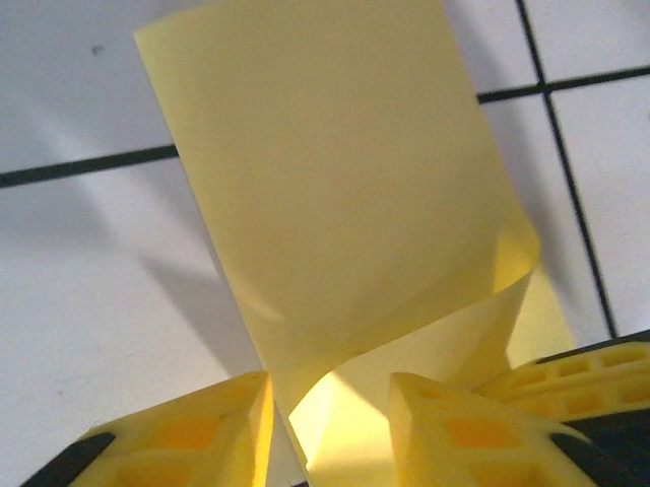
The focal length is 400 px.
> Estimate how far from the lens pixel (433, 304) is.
12 cm.
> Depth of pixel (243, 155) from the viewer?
12 cm.
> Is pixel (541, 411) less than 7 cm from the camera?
Nope.
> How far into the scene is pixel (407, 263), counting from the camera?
12 cm.
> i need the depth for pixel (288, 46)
12 cm.
